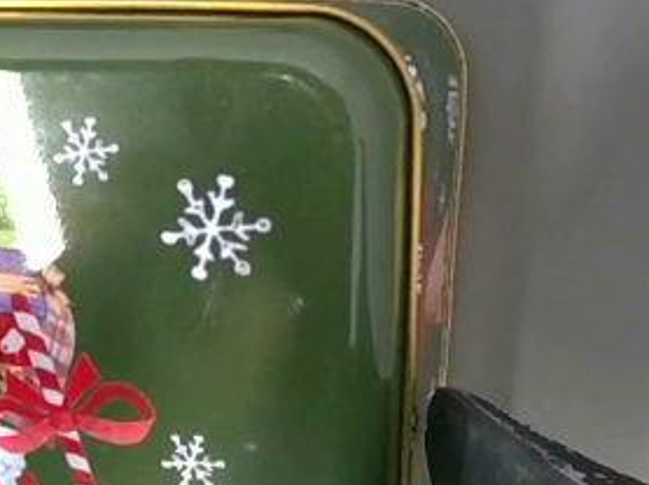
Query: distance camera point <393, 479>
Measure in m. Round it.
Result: Around 0.13 m.
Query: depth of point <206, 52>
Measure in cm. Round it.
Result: Around 11 cm.
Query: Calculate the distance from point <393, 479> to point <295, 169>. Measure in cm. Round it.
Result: Around 5 cm.
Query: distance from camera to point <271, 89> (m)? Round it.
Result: Around 0.11 m.
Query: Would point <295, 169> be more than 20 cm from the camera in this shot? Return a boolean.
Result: False
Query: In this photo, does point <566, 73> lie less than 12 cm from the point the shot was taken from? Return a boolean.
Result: False
